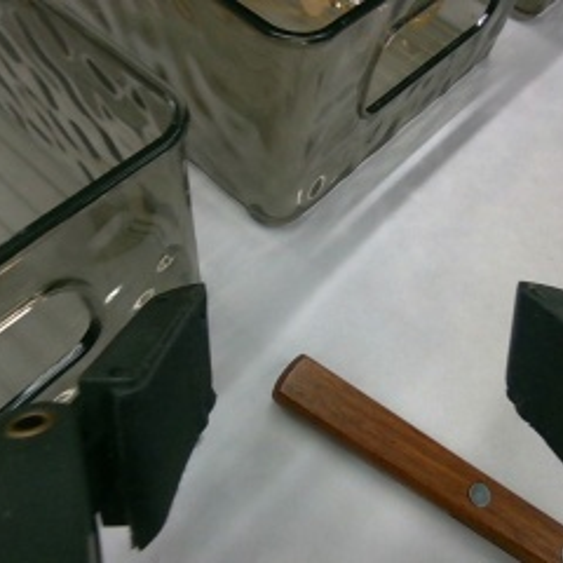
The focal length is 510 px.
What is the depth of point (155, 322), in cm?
8.1
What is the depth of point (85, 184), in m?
0.173
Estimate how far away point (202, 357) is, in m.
0.091
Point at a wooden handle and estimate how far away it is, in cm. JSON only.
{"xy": [432, 463], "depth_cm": 13.8}
